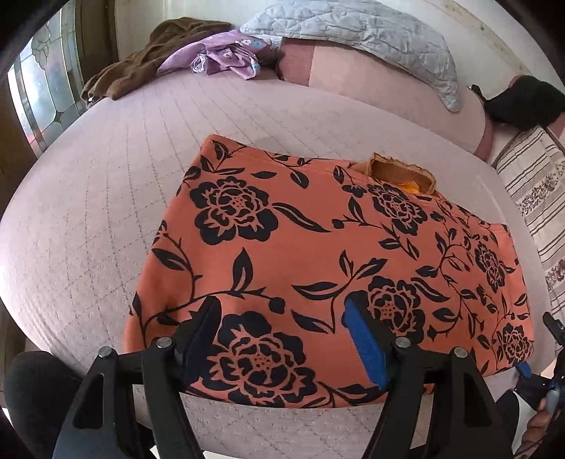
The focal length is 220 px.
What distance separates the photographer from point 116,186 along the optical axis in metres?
0.202

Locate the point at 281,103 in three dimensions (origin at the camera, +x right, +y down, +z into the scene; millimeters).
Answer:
(-1, -269, 365)

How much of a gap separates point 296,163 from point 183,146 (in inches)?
6.18

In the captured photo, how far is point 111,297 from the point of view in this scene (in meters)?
0.137

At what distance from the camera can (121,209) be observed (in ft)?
0.607

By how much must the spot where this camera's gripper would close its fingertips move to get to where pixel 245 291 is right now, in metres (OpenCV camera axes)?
(-0.024, 0.000, 0.012)

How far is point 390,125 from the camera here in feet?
1.356

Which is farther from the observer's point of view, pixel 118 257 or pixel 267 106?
pixel 267 106

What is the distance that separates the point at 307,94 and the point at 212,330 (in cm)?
51.2

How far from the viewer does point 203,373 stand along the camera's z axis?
4.33 inches

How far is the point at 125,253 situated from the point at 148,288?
0.069 metres

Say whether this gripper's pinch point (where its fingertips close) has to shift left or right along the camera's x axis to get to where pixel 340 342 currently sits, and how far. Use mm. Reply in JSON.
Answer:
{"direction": "right", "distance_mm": 40}

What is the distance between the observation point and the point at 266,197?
18.9cm

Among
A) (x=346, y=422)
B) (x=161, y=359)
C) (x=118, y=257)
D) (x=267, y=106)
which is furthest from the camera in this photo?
(x=267, y=106)

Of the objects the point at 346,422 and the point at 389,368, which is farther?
the point at 346,422

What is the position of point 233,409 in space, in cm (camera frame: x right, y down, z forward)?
(-3.5, 12.2, 11.9)

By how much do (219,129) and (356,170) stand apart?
20.5 cm

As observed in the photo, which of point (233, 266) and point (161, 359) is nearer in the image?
point (161, 359)

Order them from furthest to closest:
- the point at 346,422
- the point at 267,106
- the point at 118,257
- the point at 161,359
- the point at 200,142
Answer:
the point at 267,106
the point at 200,142
the point at 118,257
the point at 346,422
the point at 161,359

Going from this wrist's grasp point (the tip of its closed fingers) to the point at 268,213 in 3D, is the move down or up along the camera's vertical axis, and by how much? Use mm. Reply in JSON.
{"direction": "up", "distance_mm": 57}

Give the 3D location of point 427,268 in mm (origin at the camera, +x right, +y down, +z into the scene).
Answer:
(138, 27, 171)

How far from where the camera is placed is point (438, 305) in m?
0.148

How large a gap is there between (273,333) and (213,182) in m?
0.141

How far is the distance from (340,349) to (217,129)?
1.043 feet

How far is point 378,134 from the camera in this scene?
365 mm

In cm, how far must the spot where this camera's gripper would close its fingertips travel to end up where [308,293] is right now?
2.6

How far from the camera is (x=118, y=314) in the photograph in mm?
132
